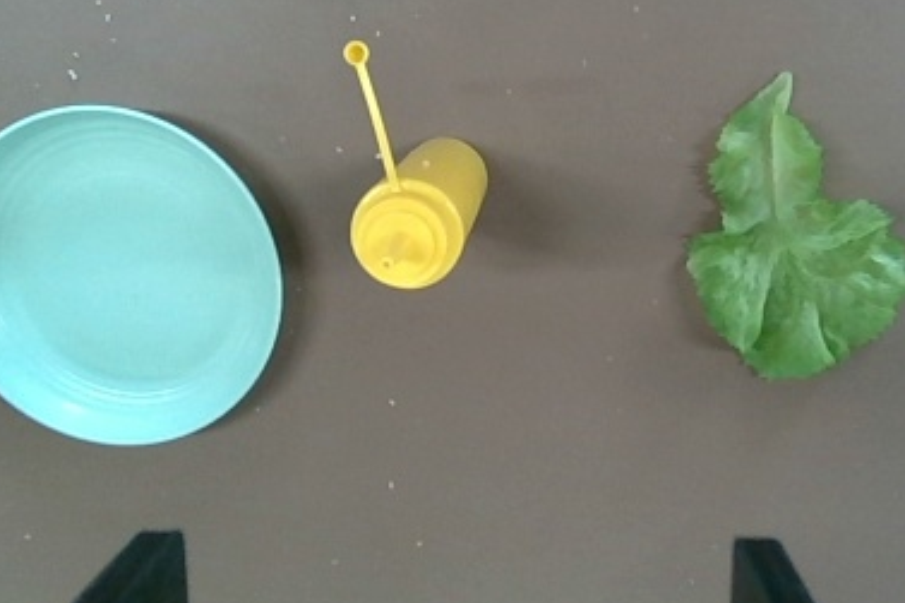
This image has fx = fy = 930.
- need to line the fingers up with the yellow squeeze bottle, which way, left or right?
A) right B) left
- B
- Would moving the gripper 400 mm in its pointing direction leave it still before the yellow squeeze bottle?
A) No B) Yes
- A
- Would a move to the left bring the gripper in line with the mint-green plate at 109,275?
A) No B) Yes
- B
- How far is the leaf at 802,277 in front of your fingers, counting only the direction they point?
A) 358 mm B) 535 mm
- A
